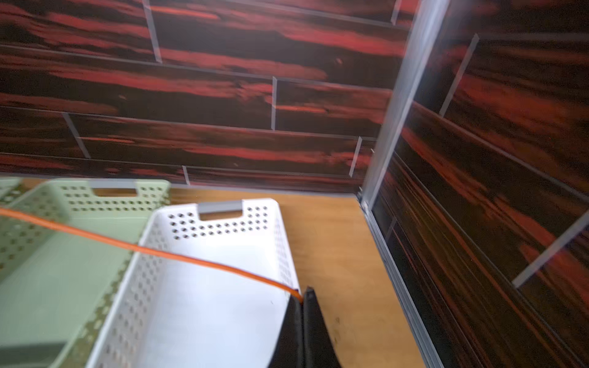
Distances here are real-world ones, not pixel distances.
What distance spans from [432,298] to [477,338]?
0.085 meters

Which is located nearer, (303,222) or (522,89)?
(522,89)

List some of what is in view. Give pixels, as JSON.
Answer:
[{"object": "cable", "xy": [191, 259]}]

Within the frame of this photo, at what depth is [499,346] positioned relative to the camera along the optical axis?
0.801 ft

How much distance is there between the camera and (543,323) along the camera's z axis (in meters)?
0.205

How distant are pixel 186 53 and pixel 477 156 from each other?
20.53 inches

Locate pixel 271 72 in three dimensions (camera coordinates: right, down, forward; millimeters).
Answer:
(-61, -213, 429)

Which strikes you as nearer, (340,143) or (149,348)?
(149,348)

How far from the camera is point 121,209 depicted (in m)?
0.416

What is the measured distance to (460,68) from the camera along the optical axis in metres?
0.325

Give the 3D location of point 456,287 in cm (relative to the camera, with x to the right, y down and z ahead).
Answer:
(23.2, 14.7, 30.6)

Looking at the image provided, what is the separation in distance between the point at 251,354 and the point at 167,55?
50.1 centimetres

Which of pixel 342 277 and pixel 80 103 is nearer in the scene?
pixel 342 277

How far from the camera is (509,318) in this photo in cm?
23.5

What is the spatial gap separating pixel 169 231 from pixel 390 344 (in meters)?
0.394

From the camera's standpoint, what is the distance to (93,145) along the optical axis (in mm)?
493

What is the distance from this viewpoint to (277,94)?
453 mm

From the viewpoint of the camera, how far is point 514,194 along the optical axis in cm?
23.7
